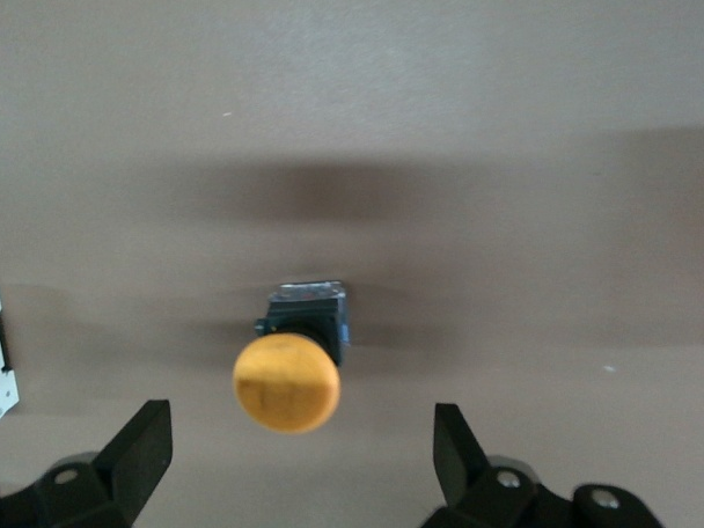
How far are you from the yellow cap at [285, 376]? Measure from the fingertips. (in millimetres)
Looks like 18 mm.
